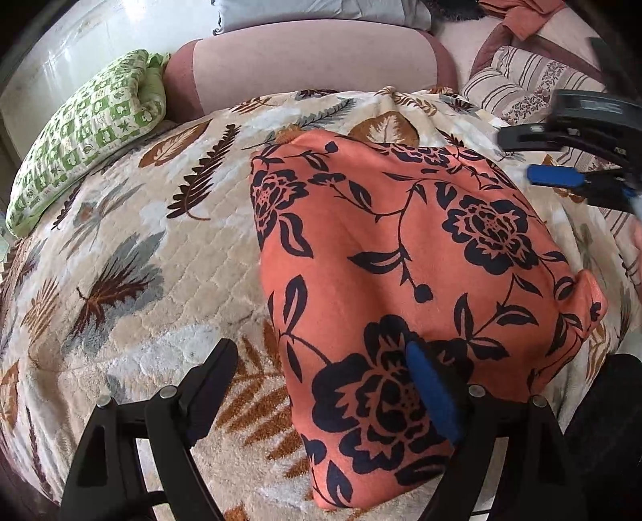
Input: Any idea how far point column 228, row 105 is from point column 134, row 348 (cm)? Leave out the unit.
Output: 54.0
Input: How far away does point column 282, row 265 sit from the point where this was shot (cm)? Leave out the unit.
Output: 13.2
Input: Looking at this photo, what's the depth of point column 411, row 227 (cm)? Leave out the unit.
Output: 14.1
